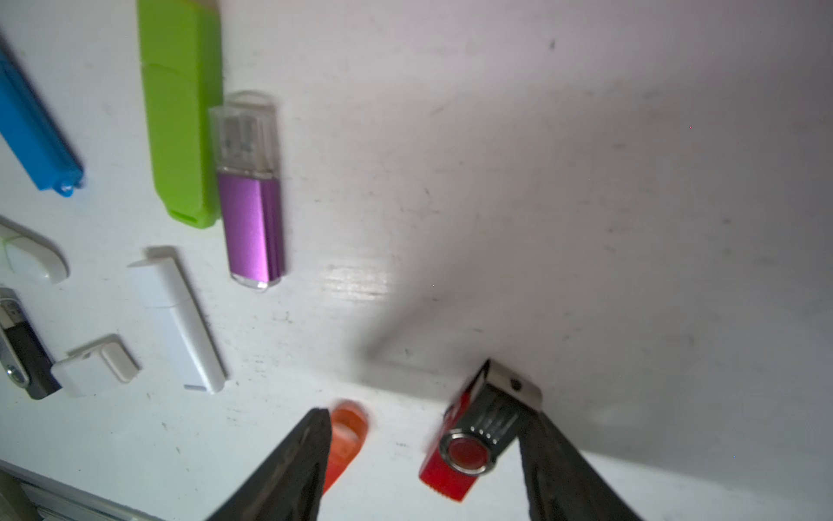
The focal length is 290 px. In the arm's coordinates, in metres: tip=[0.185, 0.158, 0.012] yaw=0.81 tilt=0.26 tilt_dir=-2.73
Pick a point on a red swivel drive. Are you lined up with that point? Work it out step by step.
Red swivel drive: at (468, 442)
Going straight down, the gripper lands at: (423, 405)
Error right in the picture ≈ 0.017 m
Error up in the picture ≈ 0.002 m
Picture right, in the arm's axes = (cos(yaw), sin(yaw)) = (cos(0.81), sin(0.81)) = (0.689, 0.724)
Picture up, in the arm's axes = (-sin(yaw), cos(yaw)) = (-0.724, 0.689)
Move = error right * picture right + error up * picture up = 0.017 * (0.689, 0.724) + 0.002 * (-0.724, 0.689) = (0.010, 0.014) m
Goal = tip + move = (0.185, 0.158) + (0.010, 0.014) = (0.195, 0.172) m
Distance to move = sqrt(0.010^2 + 0.014^2) = 0.017 m
Lined up (within 0.02 m)? 0.017 < 0.02, so yes
